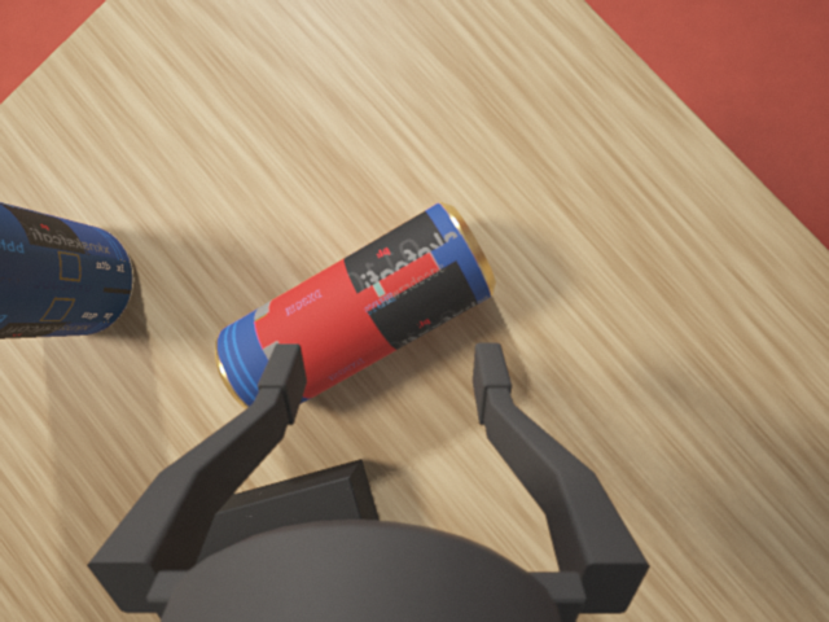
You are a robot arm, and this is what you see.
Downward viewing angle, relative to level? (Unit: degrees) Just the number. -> 85
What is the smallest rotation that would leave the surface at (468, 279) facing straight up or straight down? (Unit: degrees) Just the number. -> 35
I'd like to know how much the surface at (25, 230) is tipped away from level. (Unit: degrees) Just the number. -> 90
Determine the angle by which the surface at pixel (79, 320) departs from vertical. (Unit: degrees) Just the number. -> 0
